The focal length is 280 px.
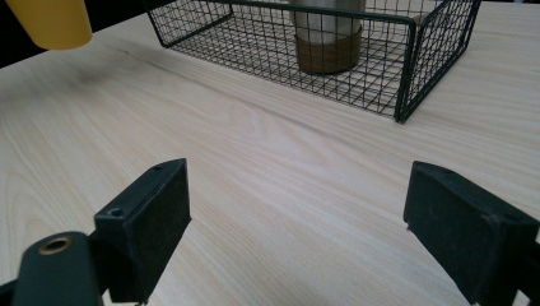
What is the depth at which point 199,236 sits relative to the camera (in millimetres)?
171

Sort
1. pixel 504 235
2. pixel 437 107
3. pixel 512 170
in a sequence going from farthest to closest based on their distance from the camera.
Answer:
pixel 437 107
pixel 512 170
pixel 504 235

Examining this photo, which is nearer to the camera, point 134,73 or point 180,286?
point 180,286

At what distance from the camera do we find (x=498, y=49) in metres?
0.272

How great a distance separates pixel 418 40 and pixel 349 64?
0.112 meters

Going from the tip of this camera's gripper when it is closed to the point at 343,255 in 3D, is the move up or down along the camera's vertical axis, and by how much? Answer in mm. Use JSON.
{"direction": "down", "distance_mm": 47}

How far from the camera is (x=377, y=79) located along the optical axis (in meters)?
0.265

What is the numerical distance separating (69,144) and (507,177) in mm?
358

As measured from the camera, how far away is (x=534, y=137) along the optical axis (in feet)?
0.608

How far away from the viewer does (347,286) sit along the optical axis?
137 millimetres

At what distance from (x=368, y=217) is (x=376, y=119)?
0.310 ft

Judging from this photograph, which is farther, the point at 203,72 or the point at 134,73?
the point at 134,73

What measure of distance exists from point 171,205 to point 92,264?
0.030m

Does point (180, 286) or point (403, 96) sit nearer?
point (180, 286)

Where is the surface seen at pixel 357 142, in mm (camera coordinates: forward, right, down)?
(209, 67, -9)

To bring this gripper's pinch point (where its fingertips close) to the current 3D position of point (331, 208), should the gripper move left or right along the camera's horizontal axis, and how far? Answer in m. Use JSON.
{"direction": "right", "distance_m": 0.030}

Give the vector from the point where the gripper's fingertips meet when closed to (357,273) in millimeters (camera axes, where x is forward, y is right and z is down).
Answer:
(28, 36, 53)

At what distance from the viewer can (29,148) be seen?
0.277 meters

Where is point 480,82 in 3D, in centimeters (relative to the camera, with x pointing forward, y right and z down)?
(23.8, 18.4, -6.2)

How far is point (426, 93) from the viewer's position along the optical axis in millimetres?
234

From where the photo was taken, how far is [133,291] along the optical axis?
67mm

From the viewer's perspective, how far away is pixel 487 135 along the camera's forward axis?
0.193 m

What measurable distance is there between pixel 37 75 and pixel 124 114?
25.6 cm

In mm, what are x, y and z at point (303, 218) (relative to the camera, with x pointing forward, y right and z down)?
(169, 21, 39)

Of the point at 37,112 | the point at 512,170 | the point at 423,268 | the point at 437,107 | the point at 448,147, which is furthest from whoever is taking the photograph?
the point at 37,112

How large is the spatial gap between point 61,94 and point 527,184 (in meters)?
0.478

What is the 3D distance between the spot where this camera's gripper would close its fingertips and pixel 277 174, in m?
0.087
